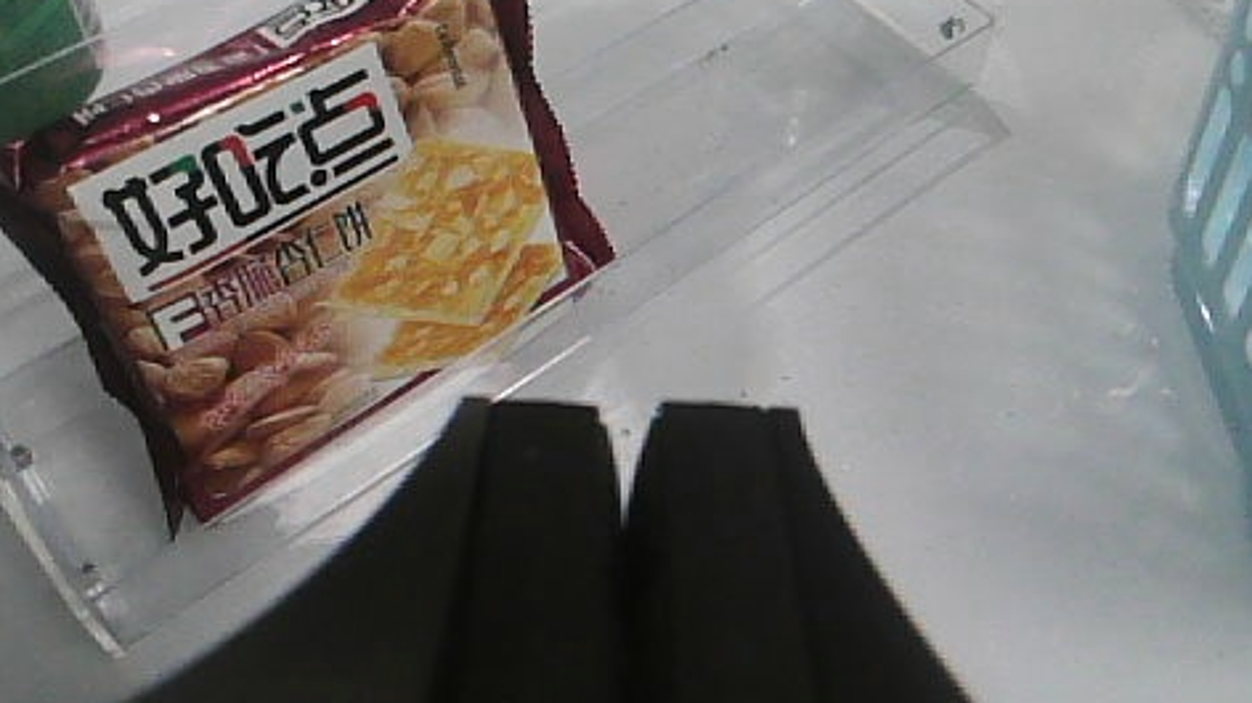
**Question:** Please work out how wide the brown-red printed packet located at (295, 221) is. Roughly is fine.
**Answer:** 132 mm.

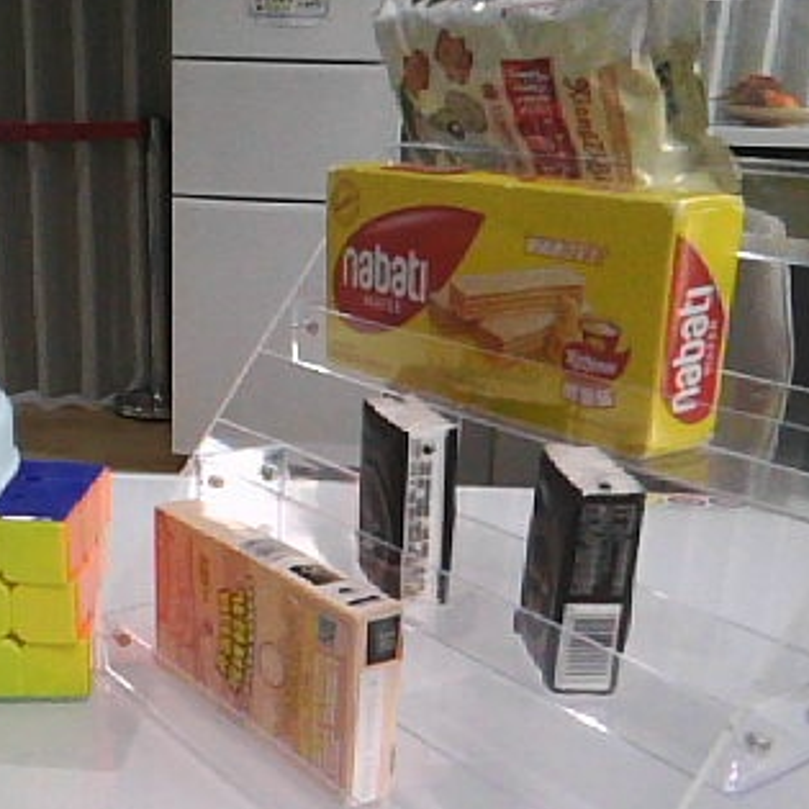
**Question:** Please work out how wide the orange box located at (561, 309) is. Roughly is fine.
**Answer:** 91 mm.

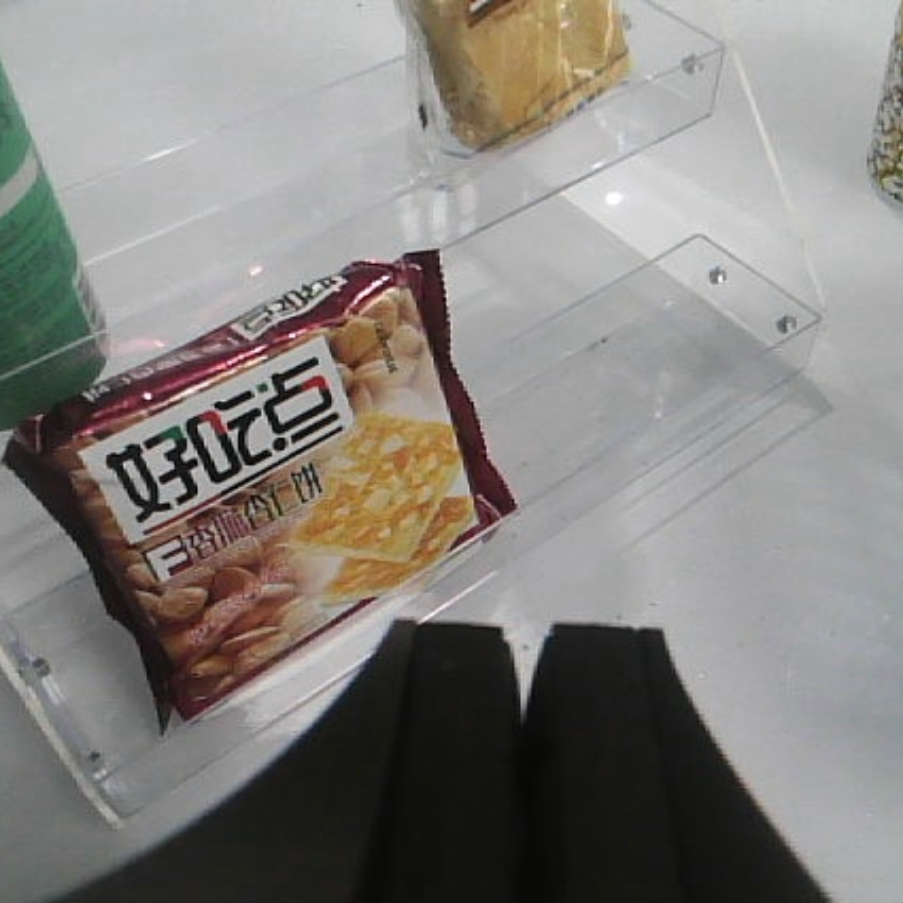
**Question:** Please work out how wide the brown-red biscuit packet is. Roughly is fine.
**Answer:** 131 mm.

